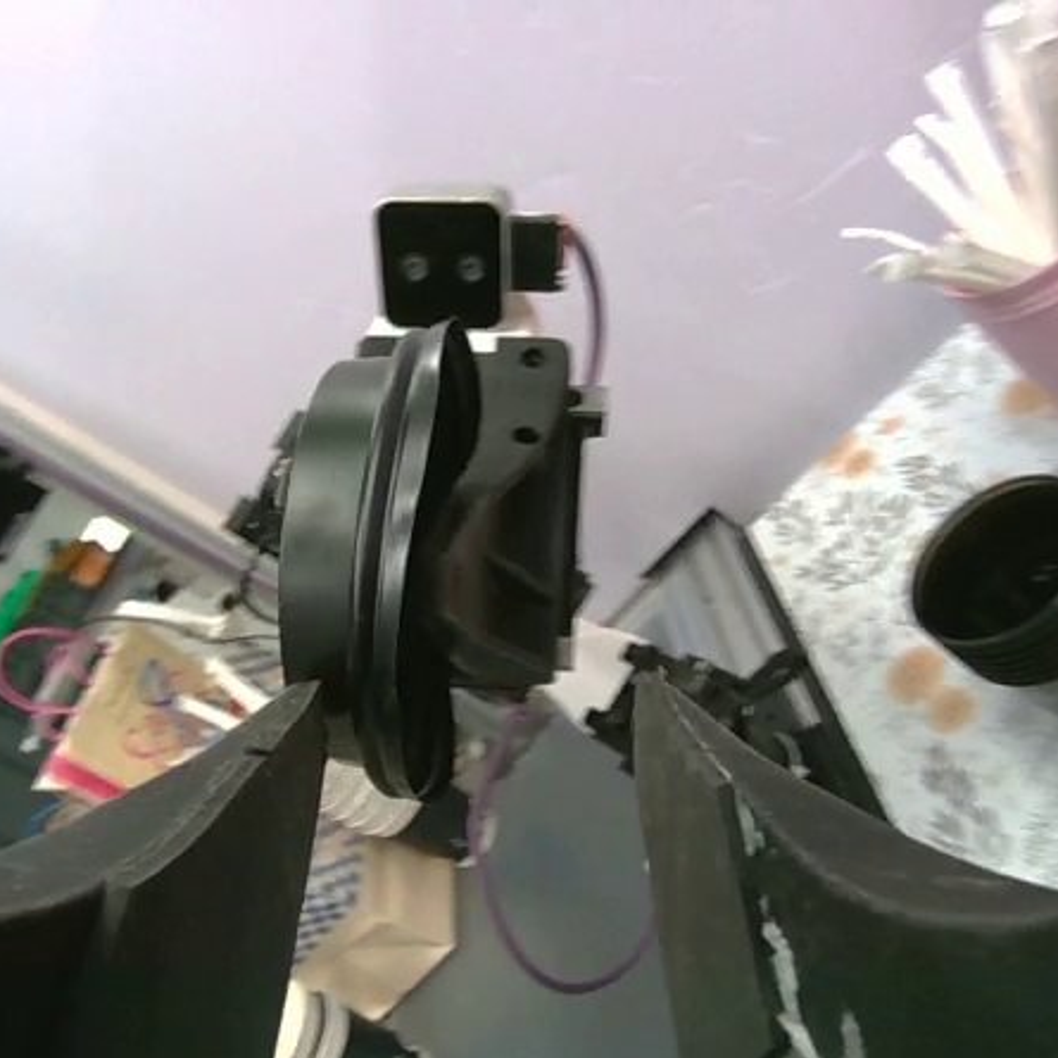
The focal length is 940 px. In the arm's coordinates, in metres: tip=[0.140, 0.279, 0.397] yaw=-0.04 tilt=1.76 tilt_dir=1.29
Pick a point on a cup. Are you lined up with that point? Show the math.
Cup: at (1028, 583)
Going straight down, the gripper lands at: (479, 701)
Gap right in the picture ≈ 0.051 m
Gap up in the picture ≈ 0.269 m
Picture right, in the arm's axes = (cos(yaw), sin(yaw)) = (cos(-0.04), sin(-0.04)) = (0.999, -0.040)
Picture up, in the arm's axes = (-sin(yaw), cos(yaw)) = (0.040, 0.999)
Move = gap right * picture right + gap up * picture up = 0.051 * (0.999, -0.040) + 0.269 * (0.040, 0.999) = (0.062, 0.267) m
New position = tip + move = (0.140, 0.279) + (0.062, 0.267) = (0.202, 0.546) m
Distance to move = sqrt(0.062^2 + 0.267^2) = 0.274 m
Lined up (within 0.02 m)? 0.274 >= 0.02, so no
